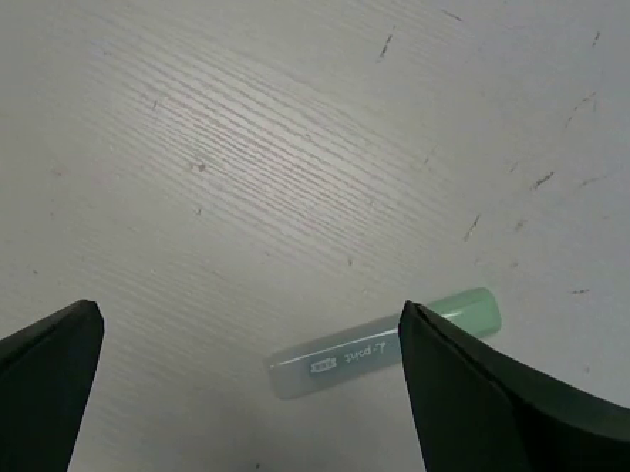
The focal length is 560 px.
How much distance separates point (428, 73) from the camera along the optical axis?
29.7 centimetres

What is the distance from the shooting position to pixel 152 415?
279 millimetres

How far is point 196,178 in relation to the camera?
0.286 metres

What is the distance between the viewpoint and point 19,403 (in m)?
0.098

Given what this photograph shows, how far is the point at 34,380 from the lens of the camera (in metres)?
0.105

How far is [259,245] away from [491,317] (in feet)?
0.406

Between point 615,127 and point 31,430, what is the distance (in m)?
0.304

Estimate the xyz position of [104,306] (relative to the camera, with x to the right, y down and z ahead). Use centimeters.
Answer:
(-10.9, 3.6, 28.0)

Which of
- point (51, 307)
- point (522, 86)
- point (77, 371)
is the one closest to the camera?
point (77, 371)

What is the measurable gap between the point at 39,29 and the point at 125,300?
151 millimetres

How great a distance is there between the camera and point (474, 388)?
3.92 inches

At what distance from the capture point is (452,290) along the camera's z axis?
29.1 centimetres

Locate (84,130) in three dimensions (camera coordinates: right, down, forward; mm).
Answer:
(-121, -55, 284)

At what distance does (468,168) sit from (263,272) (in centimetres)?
11.9

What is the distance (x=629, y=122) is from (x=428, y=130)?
0.105m

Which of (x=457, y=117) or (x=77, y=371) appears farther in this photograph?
(x=457, y=117)

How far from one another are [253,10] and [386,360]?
0.637 feet

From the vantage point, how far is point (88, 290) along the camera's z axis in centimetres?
28.0

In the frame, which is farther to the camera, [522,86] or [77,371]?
[522,86]

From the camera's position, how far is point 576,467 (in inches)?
2.64

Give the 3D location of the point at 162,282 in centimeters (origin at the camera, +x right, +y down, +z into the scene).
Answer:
(-7.9, 2.4, 28.3)

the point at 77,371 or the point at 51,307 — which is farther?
the point at 51,307

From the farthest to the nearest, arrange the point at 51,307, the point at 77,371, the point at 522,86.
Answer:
1. the point at 522,86
2. the point at 51,307
3. the point at 77,371
